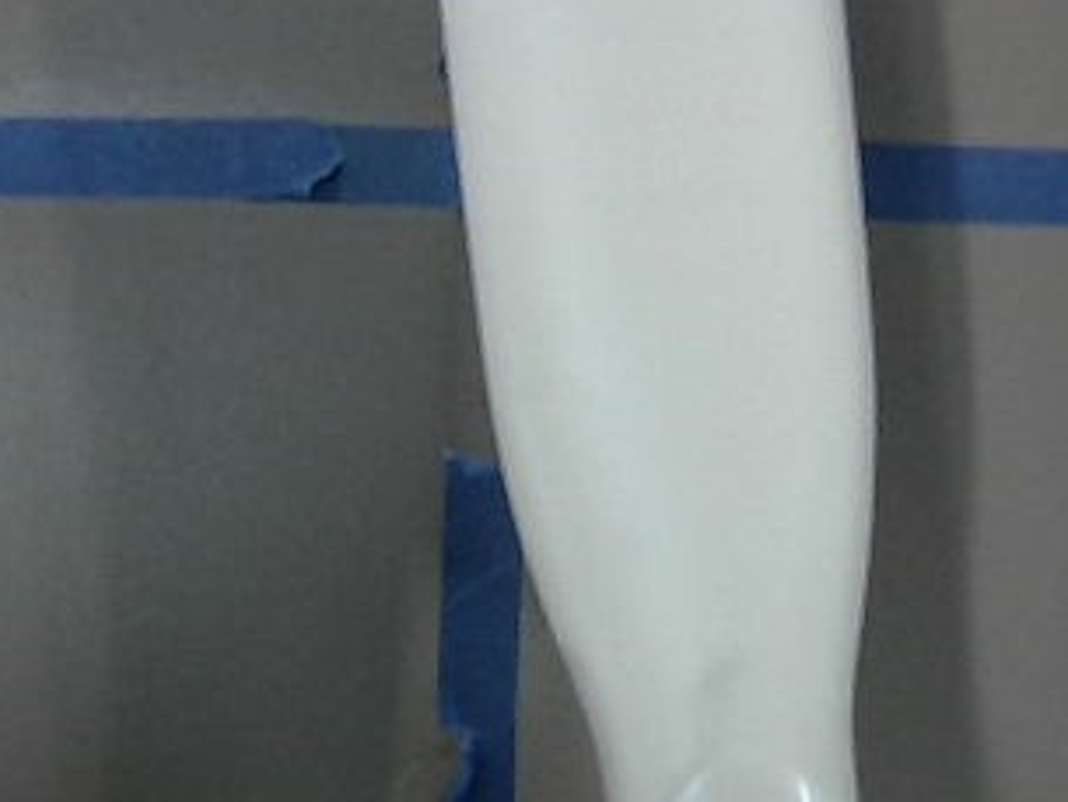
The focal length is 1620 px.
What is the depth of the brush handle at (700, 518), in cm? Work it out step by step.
Physical span ≈ 3.4 cm
Edges: (527, 535), (865, 502)
Span in the image = √((865 - 527)² + (535 - 502)²) = 340 px
Distance = focal length · physical span / span in the image = 1620 · 3.4 / 340 = 16.2 cm
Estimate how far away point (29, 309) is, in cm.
20.2
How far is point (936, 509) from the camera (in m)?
0.206
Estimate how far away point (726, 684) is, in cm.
16.3
